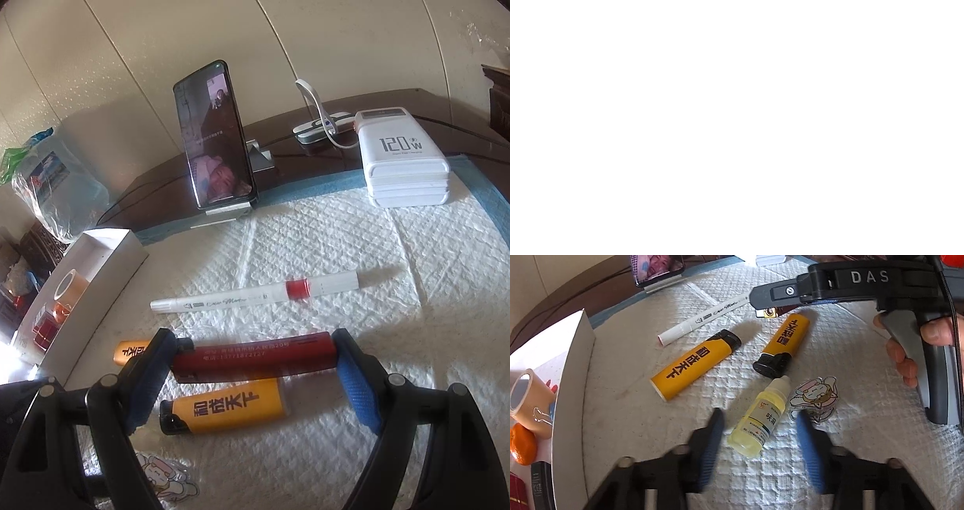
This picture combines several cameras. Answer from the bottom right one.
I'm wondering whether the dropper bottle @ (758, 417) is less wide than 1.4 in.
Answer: Yes
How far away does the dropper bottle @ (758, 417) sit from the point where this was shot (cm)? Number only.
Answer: 11
